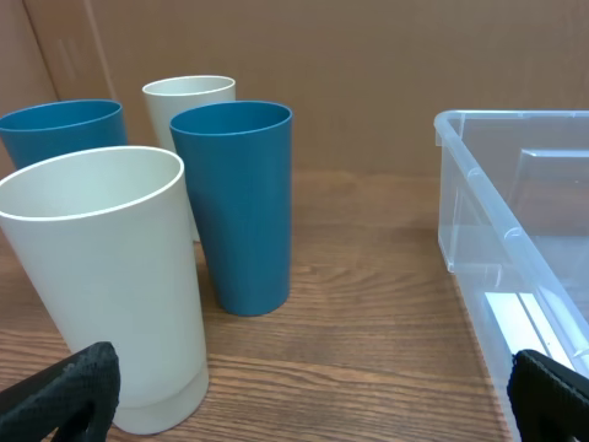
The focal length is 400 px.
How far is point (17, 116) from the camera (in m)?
0.316
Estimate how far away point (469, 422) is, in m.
0.256
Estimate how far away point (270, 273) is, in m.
0.331
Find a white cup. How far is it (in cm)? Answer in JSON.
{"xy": [122, 186], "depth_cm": 24.4}
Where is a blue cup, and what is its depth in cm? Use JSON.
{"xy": [233, 134], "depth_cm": 25.5}
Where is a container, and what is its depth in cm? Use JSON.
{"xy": [574, 200], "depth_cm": 41.6}
